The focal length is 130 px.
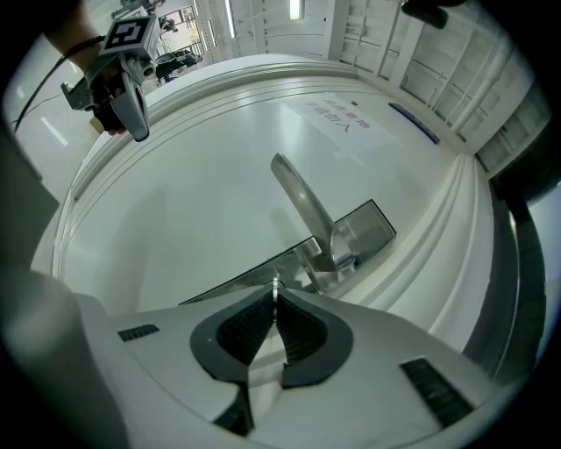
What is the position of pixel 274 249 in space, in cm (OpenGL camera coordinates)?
(-0.6, -3.4, -16.9)

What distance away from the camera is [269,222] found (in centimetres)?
18.2

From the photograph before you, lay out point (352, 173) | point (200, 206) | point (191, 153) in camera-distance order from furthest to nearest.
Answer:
1. point (191, 153)
2. point (352, 173)
3. point (200, 206)

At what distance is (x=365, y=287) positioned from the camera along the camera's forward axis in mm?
138

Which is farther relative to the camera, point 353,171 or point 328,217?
point 353,171

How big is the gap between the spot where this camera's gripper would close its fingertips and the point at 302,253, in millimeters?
68

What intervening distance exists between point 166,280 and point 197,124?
1.323ft

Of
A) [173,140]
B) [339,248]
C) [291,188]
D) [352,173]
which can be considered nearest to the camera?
[339,248]

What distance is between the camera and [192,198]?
200mm

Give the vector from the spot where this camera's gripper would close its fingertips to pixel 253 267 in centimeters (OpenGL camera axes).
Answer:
(-2.6, -0.2, -5.4)

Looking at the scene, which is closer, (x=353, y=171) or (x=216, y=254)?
(x=216, y=254)

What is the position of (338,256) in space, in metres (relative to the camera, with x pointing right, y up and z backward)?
(0.049, -0.028, -0.103)

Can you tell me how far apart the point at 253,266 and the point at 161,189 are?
24.3 centimetres

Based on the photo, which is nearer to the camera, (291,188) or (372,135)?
(291,188)

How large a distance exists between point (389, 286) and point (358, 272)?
42mm

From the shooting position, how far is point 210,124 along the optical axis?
11.33 inches

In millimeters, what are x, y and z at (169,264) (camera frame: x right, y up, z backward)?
(-164, -61, -159)

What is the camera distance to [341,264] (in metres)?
0.10

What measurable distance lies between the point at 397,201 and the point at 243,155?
0.30 metres

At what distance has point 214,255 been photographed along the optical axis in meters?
0.17

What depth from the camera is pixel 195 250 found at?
0.551ft

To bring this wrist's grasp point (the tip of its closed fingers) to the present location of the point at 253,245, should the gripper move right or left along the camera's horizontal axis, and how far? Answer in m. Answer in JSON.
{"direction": "left", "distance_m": 0.027}

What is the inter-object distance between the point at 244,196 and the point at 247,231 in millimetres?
56

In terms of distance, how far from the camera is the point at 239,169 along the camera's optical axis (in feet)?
0.72

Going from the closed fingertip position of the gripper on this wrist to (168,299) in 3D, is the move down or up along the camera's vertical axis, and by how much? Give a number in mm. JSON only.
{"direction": "down", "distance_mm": 56}

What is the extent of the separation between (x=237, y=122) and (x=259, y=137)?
102mm

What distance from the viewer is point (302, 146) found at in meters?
0.24
